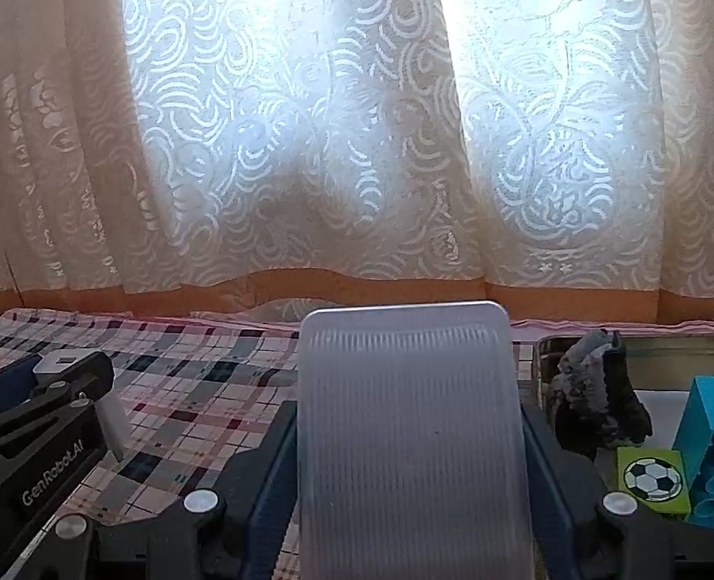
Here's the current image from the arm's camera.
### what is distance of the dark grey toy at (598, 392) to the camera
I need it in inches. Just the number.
7.4

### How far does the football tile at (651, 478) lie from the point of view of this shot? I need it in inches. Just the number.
5.9

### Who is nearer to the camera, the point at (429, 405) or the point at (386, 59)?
point at (429, 405)

